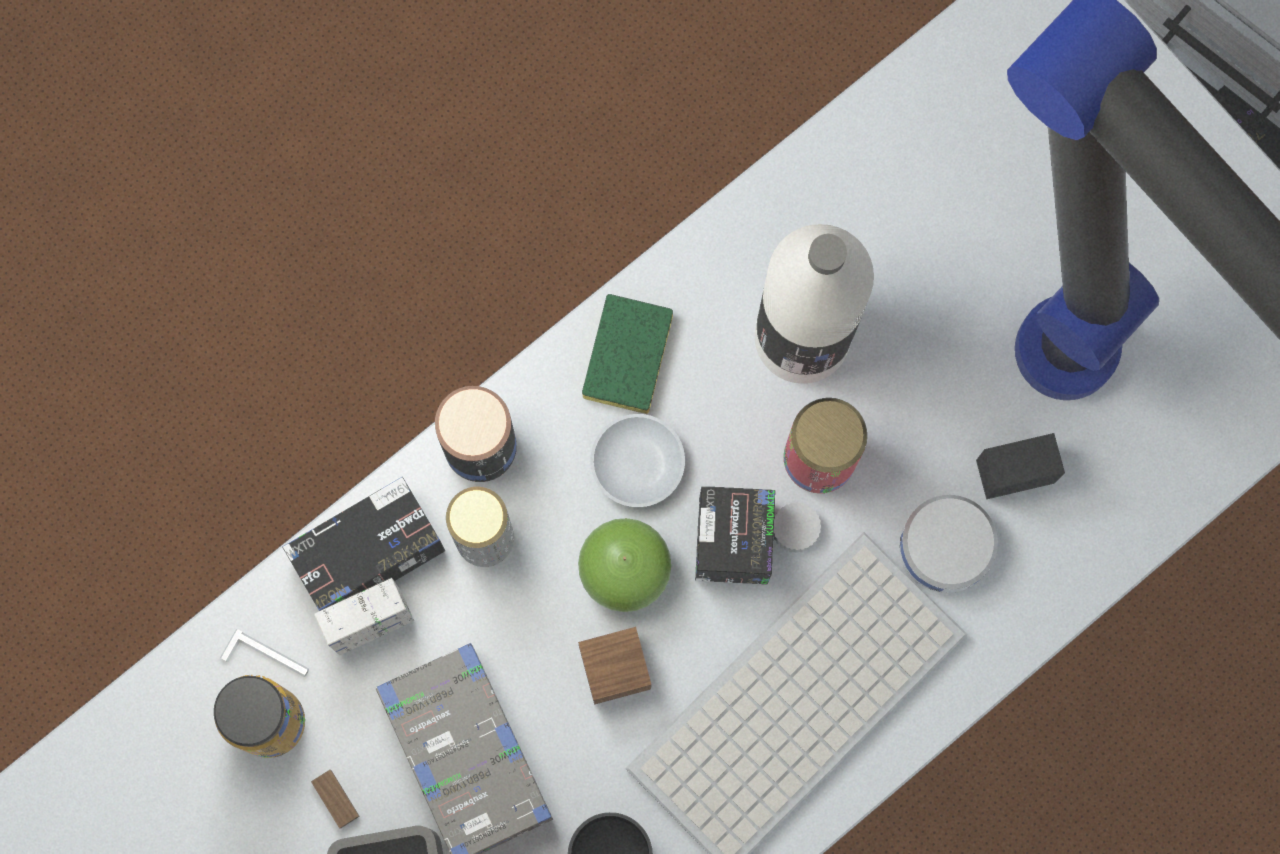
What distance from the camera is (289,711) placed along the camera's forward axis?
7.200ft

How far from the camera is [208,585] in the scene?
323.1cm

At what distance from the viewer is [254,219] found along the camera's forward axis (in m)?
3.318

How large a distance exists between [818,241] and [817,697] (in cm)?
45.0

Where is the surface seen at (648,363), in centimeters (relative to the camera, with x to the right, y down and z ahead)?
(0.8, -5.7, 234.2)

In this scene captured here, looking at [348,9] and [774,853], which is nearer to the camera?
[774,853]

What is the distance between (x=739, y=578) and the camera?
229.8 cm

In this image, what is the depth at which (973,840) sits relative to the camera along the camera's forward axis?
3178mm

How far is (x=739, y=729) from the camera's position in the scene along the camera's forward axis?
2.292m

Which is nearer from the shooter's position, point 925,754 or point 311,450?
point 925,754

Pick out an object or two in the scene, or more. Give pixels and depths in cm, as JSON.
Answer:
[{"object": "bottle", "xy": [812, 302], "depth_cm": 211.3}, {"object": "sponge", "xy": [627, 353], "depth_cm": 234.4}]

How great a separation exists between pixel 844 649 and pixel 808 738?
8.5 cm

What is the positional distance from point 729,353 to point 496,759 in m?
0.430

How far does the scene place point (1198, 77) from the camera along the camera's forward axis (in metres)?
3.043

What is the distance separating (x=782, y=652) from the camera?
2.302m

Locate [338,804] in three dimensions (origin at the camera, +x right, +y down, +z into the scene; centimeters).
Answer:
(-26.6, 33.3, 228.1)

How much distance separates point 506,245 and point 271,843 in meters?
1.199

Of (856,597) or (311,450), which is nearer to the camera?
(856,597)
